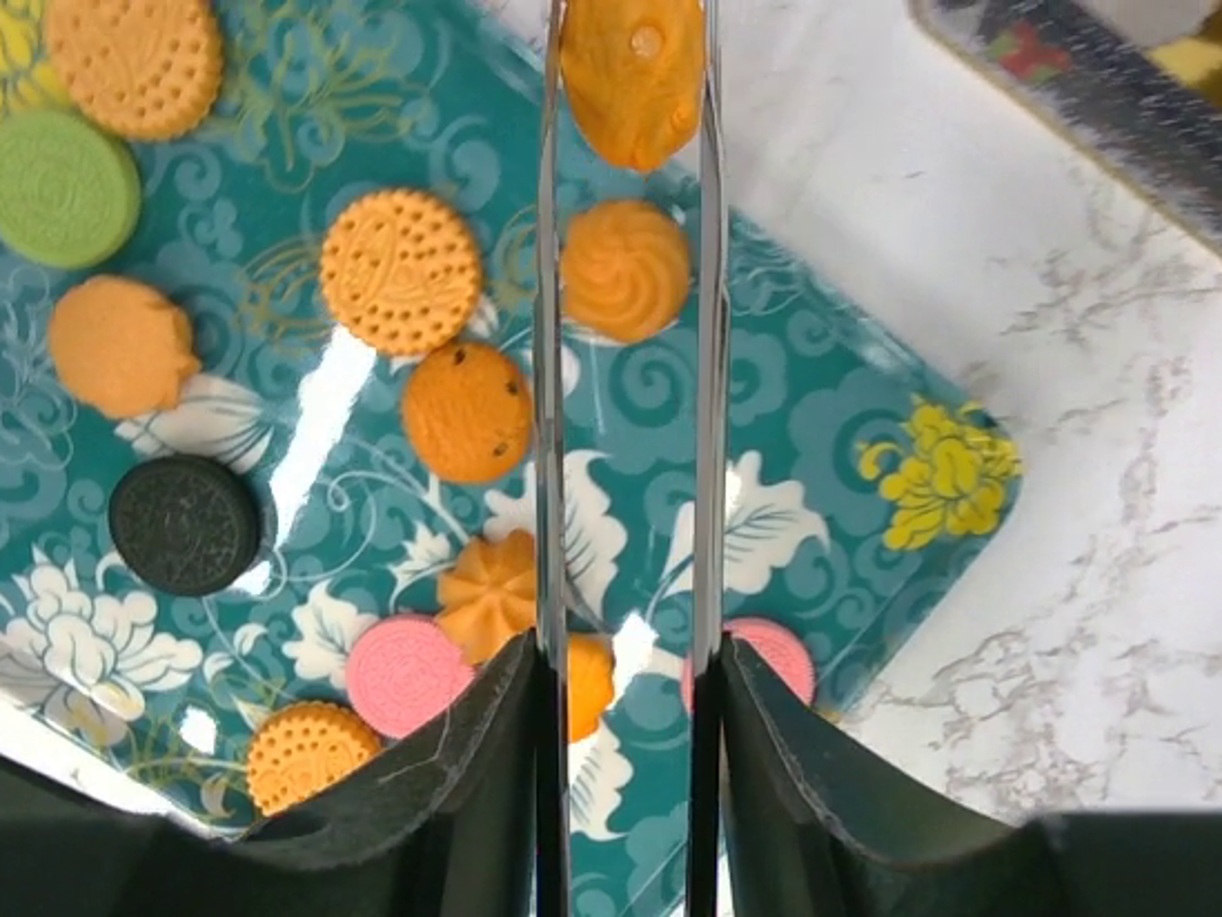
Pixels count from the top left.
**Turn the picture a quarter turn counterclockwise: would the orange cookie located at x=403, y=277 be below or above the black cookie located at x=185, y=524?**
Above.

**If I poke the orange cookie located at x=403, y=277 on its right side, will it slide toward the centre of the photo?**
No.

